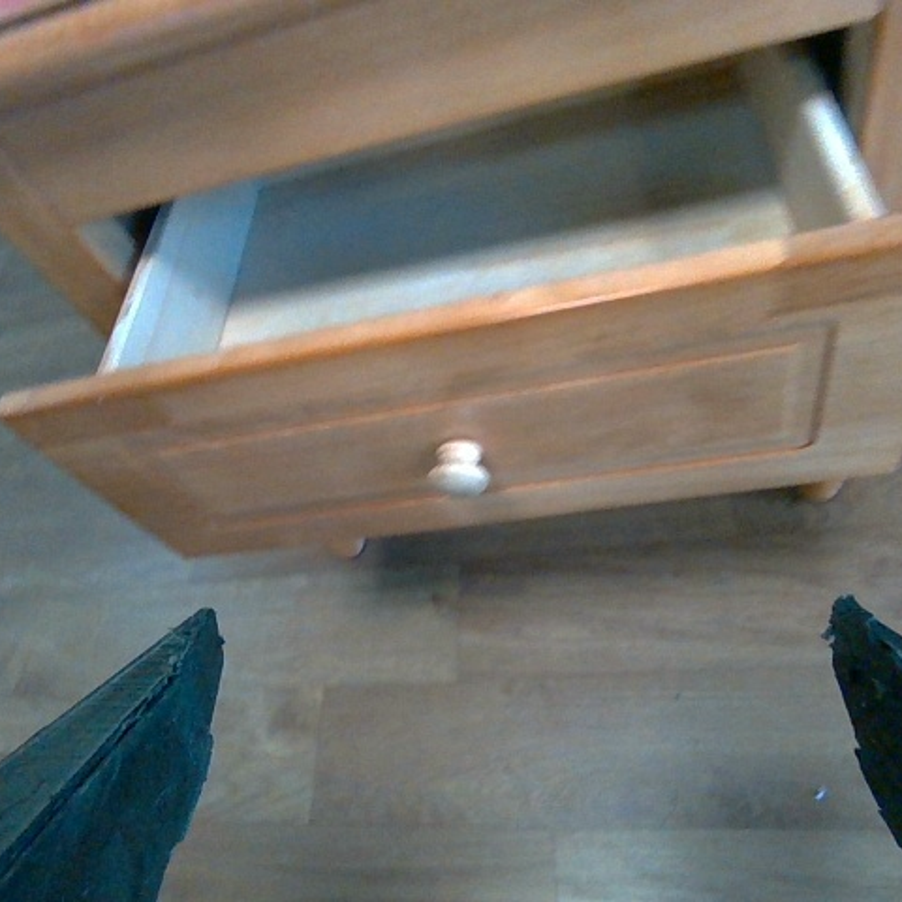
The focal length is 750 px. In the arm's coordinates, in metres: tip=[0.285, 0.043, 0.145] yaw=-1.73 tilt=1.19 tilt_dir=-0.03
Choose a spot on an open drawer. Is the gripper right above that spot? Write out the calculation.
Open drawer: pixel (508, 403)
Where the gripper would land: below the picture
Gap right in the picture ≈ -0.028 m
Gap up in the picture ≈ 0.158 m
Picture right, in the arm's axes = (cos(yaw), sin(yaw)) = (cos(-1.73), sin(-1.73)) = (-0.159, -0.987)
Picture up, in the arm's axes = (-sin(yaw), cos(yaw)) = (0.987, -0.159)
Move = gap right × picture right + gap up × picture up = -0.028 × (-0.159, -0.987) + 0.158 × (0.987, -0.159) = (0.160, 0.003) m
New position = tip + move = (0.285, 0.043) + (0.160, 0.003) = (0.445, 0.046) m
Length of the move = √(0.160² + 0.003²) = 0.160 m
Lined up (within 0.02 m)? 0.160 ≥ 0.02, so no
